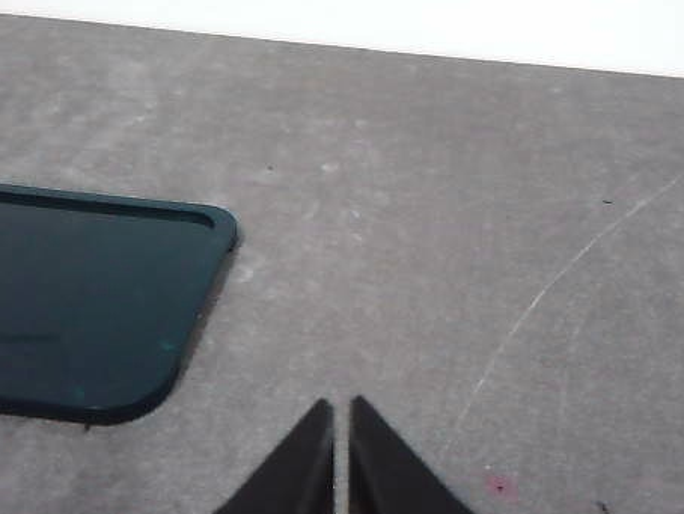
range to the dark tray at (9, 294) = 12.6 inches.
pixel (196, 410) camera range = 10.7 inches.
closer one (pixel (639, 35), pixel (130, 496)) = Pixel (130, 496).
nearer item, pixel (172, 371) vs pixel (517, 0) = Pixel (172, 371).
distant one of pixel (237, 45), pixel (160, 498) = Pixel (237, 45).
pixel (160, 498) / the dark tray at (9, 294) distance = 5.5 inches.
